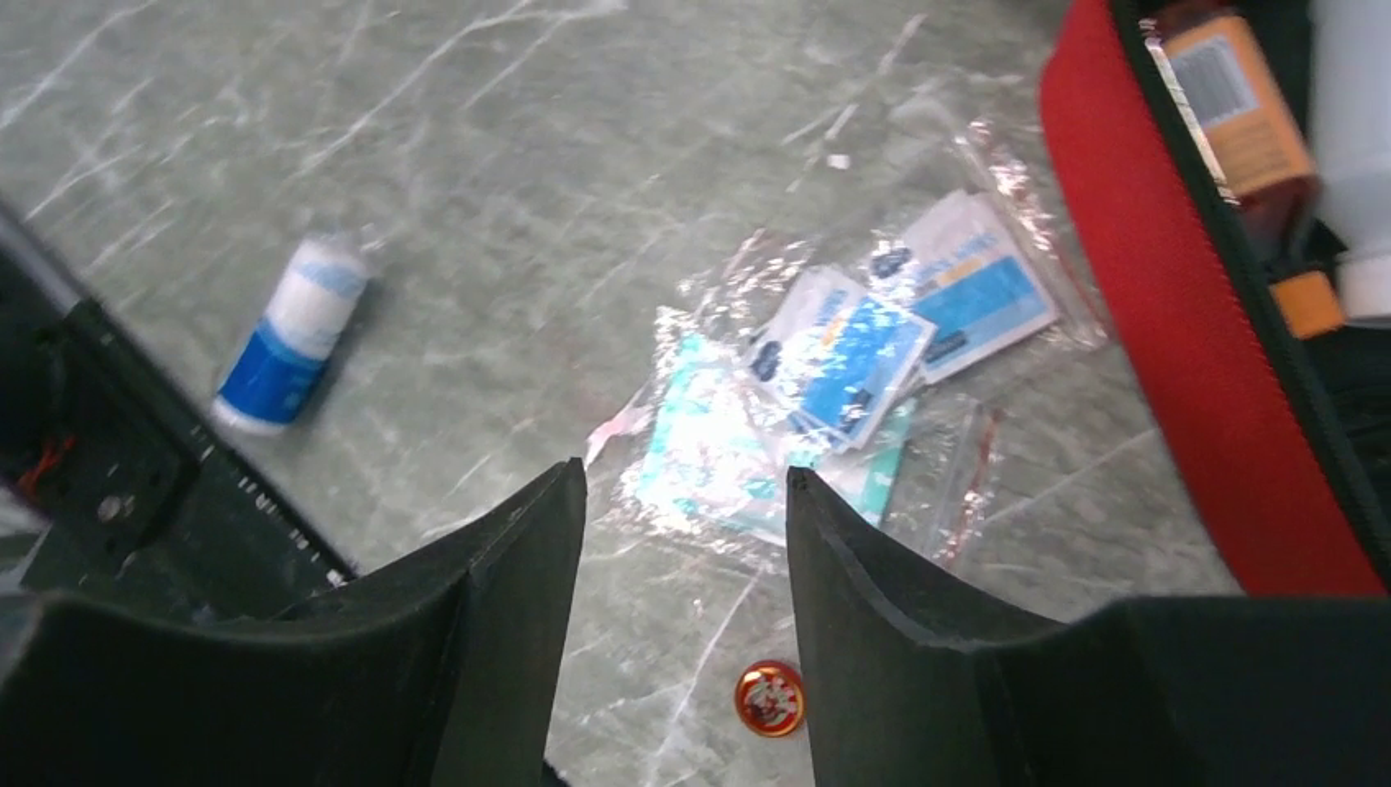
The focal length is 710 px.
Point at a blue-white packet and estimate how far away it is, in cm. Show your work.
Location: (958, 274)
Opposite edges: (920, 220), (994, 352)
Size in the image = sqrt((994 - 920)**2 + (352 - 220)**2) = 151 px
Actual size ~ 5.3 cm
Distance = focal length * actual size / size in the image = 710 * 5.3 / 151 = 24.9 cm
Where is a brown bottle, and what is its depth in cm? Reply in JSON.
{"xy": [1262, 163], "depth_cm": 18.7}
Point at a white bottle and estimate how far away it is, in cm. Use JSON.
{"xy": [1349, 122], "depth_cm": 19.1}
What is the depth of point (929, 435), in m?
0.25
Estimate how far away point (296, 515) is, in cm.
31.9
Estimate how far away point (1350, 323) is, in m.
0.20
